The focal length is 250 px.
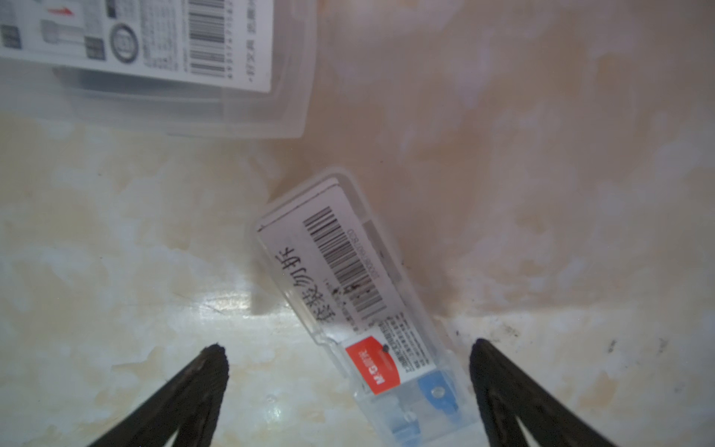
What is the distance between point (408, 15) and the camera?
82 millimetres

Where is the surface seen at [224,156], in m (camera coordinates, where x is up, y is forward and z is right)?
(0.021, 0.093, -0.046)

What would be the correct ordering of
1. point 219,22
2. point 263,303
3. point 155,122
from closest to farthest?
point 219,22 < point 155,122 < point 263,303

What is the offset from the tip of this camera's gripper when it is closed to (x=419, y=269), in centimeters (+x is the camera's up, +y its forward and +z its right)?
(3.0, 1.0, 2.9)

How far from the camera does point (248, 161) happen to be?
0.308 feet

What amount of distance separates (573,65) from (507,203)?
1.88 inches

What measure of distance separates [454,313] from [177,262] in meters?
0.12

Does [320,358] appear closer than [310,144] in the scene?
No

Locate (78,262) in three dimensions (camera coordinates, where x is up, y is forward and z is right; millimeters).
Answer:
(-18, 105, -114)

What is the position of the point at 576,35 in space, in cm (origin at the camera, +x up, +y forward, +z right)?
(5.6, 8.4, 7.6)

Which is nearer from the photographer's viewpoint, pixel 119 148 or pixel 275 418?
pixel 119 148

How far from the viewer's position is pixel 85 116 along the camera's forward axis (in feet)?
0.29

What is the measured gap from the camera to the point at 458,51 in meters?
0.09

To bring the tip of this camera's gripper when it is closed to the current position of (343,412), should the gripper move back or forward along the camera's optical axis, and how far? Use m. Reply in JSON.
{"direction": "forward", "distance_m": 0.032}

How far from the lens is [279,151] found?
3.65 inches

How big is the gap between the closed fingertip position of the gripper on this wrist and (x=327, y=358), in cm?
2.9

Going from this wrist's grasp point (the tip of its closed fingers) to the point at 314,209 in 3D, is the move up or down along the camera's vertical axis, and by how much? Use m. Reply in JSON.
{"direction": "up", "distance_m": 0.053}

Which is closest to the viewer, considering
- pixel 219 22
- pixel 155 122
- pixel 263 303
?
pixel 219 22

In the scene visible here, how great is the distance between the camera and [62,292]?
0.11 m

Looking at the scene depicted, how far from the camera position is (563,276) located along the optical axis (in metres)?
0.11

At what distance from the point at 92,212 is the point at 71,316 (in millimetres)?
50

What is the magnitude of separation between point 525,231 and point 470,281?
1.12 inches

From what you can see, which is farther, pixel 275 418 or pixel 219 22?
pixel 275 418

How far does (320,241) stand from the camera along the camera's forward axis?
0.09 metres

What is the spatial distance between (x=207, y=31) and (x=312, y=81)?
0.105 ft

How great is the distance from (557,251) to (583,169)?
3.1cm

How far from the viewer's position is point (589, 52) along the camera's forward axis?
8.5cm
